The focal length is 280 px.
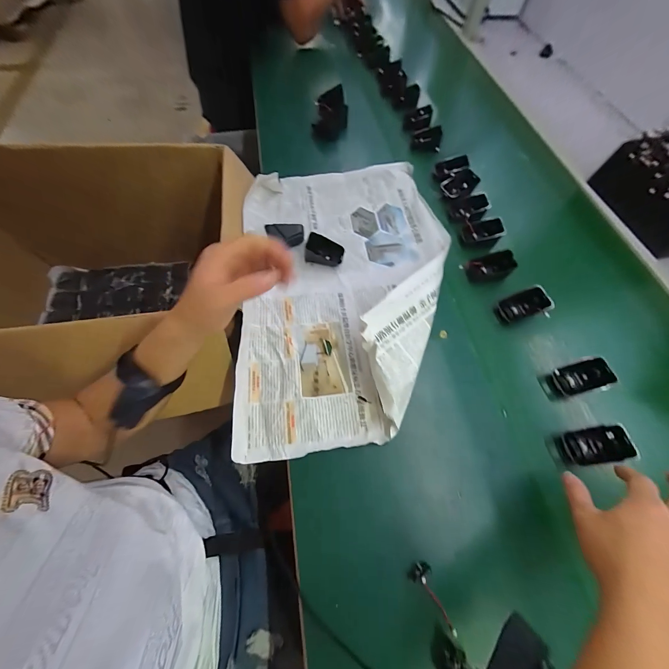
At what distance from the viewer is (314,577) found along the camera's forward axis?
37.5 centimetres

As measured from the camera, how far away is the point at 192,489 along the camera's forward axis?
43.7cm

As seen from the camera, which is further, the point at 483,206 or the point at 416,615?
the point at 483,206

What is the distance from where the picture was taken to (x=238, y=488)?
466 millimetres

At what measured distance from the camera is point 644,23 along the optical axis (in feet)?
3.168

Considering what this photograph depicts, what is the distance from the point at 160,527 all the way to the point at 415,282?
0.463 meters

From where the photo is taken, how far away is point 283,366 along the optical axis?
41.0cm

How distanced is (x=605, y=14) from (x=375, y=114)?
95.0cm

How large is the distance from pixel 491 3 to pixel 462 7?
15.6cm

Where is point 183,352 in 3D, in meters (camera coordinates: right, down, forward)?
(-0.169, 0.020, 0.316)

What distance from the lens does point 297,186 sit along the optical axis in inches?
23.43

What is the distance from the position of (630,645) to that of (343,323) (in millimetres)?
396

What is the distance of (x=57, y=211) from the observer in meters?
0.684

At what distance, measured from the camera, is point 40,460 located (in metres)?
0.271

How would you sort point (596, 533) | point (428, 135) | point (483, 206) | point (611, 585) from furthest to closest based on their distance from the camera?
1. point (428, 135)
2. point (483, 206)
3. point (596, 533)
4. point (611, 585)

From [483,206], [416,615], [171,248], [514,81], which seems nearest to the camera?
[416,615]

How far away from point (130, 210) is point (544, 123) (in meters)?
1.508

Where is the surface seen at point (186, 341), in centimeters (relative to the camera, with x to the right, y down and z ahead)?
(-16.0, 0.7, 30.4)

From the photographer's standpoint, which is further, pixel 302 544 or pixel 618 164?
pixel 618 164

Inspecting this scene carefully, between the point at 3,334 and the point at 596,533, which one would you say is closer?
the point at 596,533

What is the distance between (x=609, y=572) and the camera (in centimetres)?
22.7

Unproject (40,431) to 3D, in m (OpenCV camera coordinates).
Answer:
(-0.294, 0.096, 0.280)

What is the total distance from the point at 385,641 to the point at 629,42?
1854mm
